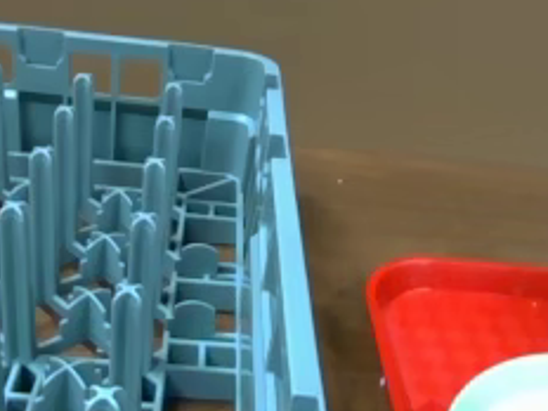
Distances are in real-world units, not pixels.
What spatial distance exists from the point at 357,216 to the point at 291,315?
296mm

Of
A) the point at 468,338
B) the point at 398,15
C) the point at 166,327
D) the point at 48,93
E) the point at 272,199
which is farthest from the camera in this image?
the point at 398,15

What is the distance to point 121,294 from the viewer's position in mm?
267

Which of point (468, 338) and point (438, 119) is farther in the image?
point (438, 119)

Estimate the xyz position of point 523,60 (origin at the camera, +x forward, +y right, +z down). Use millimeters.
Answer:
(604, 194, -113)

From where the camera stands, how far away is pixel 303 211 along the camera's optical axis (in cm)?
52.8

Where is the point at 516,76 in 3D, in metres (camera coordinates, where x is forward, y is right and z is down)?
(0.610, 0.190, -0.101)

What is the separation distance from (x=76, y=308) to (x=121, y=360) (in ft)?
0.31

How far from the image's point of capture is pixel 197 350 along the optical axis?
367 millimetres

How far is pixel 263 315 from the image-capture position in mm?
294

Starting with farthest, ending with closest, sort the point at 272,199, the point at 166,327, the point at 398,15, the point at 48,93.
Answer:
the point at 398,15 > the point at 48,93 > the point at 166,327 > the point at 272,199

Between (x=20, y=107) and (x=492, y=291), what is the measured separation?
12.60 inches

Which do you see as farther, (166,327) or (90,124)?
(90,124)

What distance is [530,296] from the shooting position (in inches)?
18.24

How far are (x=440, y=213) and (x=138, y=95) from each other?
0.750ft

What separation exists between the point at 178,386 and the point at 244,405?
1.58 inches

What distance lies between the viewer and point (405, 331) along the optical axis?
41.9cm

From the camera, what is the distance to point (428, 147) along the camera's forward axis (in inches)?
25.04

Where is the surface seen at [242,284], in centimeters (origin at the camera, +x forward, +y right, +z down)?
(40.0, -1.7, 4.2)

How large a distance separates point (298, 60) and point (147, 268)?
1.007 feet

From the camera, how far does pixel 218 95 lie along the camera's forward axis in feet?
1.63

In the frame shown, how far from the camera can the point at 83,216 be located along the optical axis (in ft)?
1.52

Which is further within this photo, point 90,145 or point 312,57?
point 312,57
